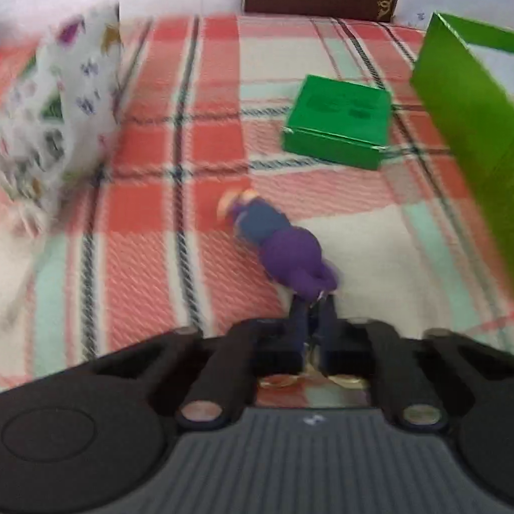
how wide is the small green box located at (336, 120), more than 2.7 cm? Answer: Yep
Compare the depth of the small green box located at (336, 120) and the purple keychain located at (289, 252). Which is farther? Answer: The small green box
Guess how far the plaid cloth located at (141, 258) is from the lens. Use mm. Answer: About 166 mm
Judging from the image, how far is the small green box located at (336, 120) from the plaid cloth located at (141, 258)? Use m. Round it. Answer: About 0.13 m
